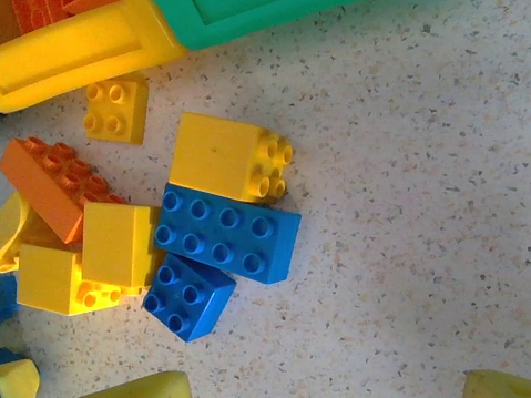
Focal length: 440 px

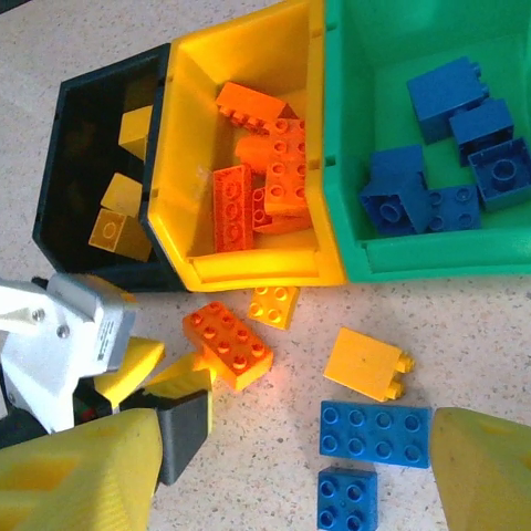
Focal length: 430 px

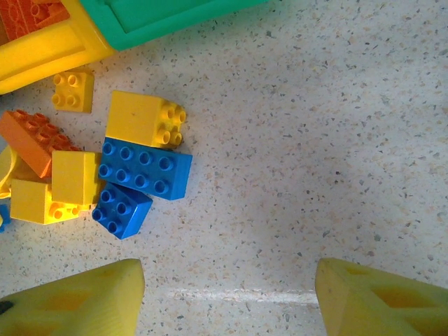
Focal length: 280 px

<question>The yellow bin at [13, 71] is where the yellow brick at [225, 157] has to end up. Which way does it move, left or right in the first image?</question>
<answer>left</answer>
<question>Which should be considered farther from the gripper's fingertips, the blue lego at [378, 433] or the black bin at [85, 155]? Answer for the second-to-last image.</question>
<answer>black bin</answer>
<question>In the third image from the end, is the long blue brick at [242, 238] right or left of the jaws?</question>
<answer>left</answer>
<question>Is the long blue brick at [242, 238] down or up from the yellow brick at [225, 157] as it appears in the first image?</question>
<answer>down</answer>
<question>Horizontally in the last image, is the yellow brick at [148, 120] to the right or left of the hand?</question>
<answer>left</answer>
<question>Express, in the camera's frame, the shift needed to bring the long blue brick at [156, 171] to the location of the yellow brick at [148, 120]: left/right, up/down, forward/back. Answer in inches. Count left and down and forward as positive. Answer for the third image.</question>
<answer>(0.1, -1.3, -0.5)</answer>
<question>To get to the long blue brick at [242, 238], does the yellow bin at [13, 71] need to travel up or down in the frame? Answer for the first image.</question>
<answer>down</answer>
